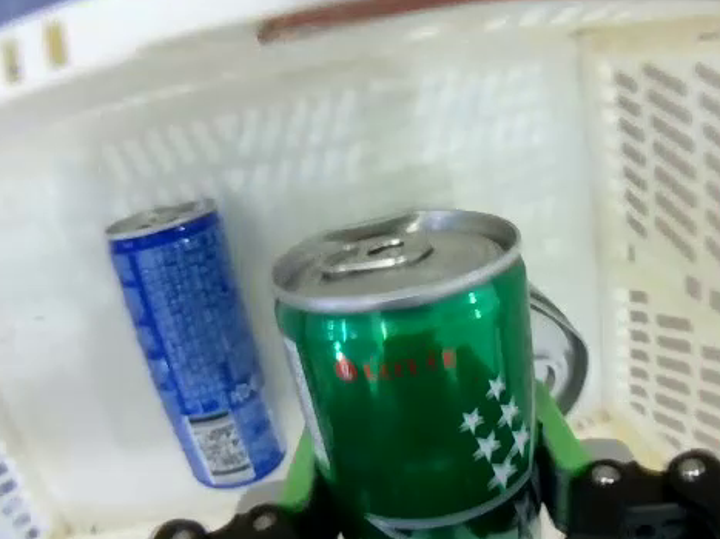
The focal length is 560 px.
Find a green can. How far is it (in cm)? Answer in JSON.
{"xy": [418, 416], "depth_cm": 9.9}
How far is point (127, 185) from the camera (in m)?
0.241
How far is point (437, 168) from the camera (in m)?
0.268
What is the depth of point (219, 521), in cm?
30.7
